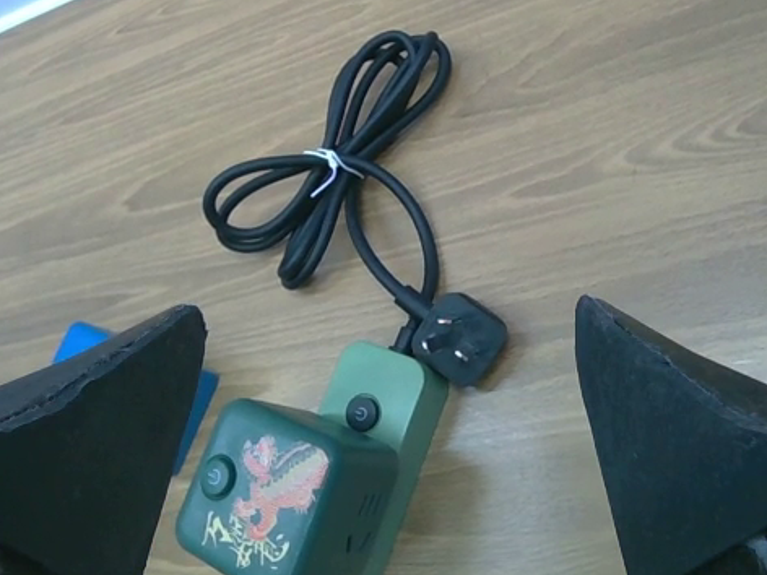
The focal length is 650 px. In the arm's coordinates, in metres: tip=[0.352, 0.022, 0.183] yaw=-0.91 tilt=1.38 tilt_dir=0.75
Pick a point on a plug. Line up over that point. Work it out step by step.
Plug: at (462, 335)
Where the gripper would land: (546, 434)
Offset right in the image ≈ -0.026 m
Offset up in the image ≈ 0.039 m
Image right, in the arm's axes = (cos(yaw), sin(yaw)) = (cos(-0.91), sin(-0.91)) = (0.614, -0.790)
Image up, in the arm's axes = (-sin(yaw), cos(yaw)) = (0.790, 0.614)
Move = offset right × image right + offset up × image up = -0.026 × (0.614, -0.790) + 0.039 × (0.790, 0.614) = (0.015, 0.044) m
Target = tip + move = (0.352, 0.022) + (0.015, 0.044) = (0.367, 0.066) m
Distance to move = √(0.015² + 0.044²) = 0.046 m
Lined up to begin with (within 0.02 m)? 0.046 ≥ 0.02, so no
